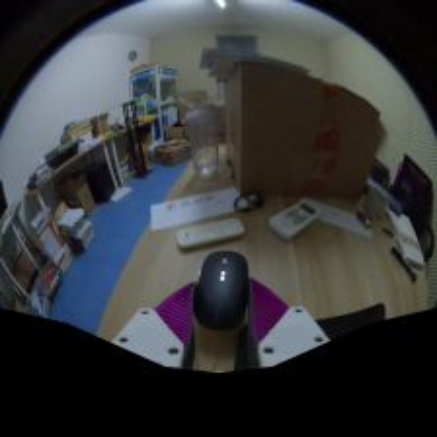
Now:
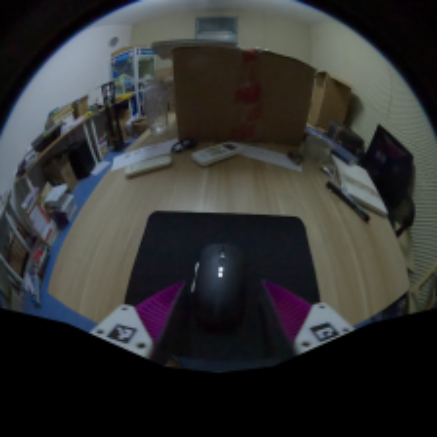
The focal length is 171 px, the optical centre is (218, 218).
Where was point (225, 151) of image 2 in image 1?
[306, 216]
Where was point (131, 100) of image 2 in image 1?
[154, 123]
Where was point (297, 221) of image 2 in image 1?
[381, 307]
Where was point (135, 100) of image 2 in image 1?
[158, 124]
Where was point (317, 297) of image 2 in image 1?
out of view
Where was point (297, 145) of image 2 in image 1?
[358, 198]
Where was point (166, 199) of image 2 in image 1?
hidden
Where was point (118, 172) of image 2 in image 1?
[163, 236]
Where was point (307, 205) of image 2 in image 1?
[383, 282]
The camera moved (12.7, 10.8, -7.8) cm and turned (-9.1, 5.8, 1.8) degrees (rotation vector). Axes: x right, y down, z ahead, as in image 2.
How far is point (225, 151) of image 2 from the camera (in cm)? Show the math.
Match in image 1: (306, 216)
Lens distortion: too large to triangulate
Depth ≈ 40.5 cm
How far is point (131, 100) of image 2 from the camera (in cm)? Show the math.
Match in image 1: (154, 123)
Lens distortion: too large to triangulate
Depth ≈ 219.7 cm
